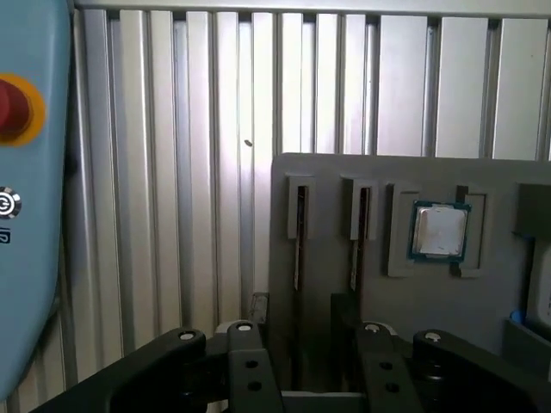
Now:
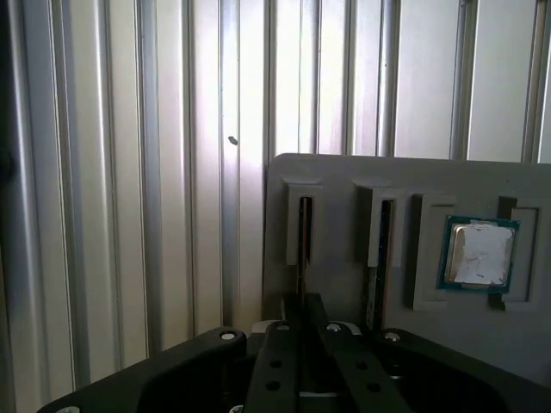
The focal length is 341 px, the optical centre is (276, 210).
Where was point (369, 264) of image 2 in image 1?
[351, 238]
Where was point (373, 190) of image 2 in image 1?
[353, 180]
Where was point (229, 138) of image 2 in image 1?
[245, 141]
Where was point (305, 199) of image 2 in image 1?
[303, 188]
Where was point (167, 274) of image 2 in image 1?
[197, 248]
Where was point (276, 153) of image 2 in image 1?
[282, 152]
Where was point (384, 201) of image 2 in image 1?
[362, 189]
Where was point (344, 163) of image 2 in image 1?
[333, 159]
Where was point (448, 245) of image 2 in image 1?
[415, 224]
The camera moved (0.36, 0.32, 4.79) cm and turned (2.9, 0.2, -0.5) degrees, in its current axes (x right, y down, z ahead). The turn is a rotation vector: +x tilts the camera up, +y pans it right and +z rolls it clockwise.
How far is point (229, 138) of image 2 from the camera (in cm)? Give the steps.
Match in image 1: (245, 141)
Lens distortion: small
Without the rotation = (245, 141) rotated by (-2.9, -0.2, 0.5) degrees = (245, 159)
Shift in y = 159 - 138 = 21 px
Pixels from centre = 159 - 210 = -51 px
Depth = (focal length × move down - pixels from centre × move ahead) / shift = (341 × 0.32 - (-51) × 4.79) / 21 = (109.12 - (-244.29)) / 21 = 353.41 / 21 = 16.8 cm
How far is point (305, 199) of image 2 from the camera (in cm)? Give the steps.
Match in image 1: (303, 188)
Lens distortion: small
Without the rotation = (303, 188) rotated by (-2.9, -0.2, 0.5) degrees = (302, 206)
Shift in y = 206 - 199 = 7 px, too small to triangulate
Depth ≈ 15.3 cm
